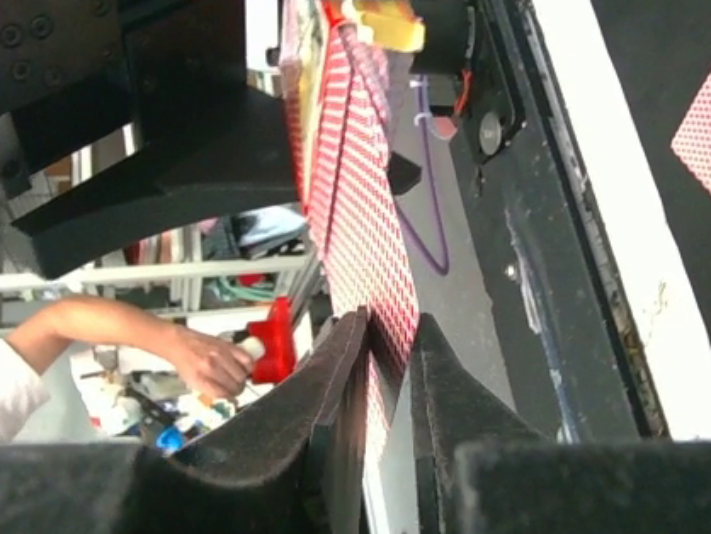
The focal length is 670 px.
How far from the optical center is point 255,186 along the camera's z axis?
0.694 feet

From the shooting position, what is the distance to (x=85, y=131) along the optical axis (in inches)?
8.50

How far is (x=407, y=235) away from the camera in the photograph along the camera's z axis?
0.667 m

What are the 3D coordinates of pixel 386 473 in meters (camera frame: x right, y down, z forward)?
(0.038, 0.241, 0.790)

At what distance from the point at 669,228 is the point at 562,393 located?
147 mm

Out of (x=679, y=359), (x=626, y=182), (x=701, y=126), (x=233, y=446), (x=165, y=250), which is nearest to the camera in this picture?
(x=233, y=446)

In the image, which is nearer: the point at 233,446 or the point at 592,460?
the point at 592,460

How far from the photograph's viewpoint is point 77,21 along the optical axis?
18.1 cm

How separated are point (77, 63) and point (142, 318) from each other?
0.944 meters

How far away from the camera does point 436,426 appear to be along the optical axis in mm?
84

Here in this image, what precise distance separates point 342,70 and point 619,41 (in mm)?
248

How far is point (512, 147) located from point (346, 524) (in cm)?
39.7

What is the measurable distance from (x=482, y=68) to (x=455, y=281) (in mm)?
180

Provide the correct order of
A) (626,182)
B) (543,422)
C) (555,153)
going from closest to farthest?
(626,182)
(555,153)
(543,422)

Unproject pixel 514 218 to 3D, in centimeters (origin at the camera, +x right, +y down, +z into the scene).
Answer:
(11.3, -3.4, 46.5)

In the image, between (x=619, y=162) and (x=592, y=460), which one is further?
(x=619, y=162)

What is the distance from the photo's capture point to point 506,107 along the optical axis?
1.489ft

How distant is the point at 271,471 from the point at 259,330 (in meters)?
1.131

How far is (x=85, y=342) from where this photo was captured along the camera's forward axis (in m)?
1.156

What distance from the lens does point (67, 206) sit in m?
0.201

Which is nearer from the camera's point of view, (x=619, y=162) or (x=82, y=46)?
(x=82, y=46)

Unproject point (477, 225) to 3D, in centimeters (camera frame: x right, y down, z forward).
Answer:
(9.6, -3.3, 51.9)

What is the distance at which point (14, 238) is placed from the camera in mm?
200
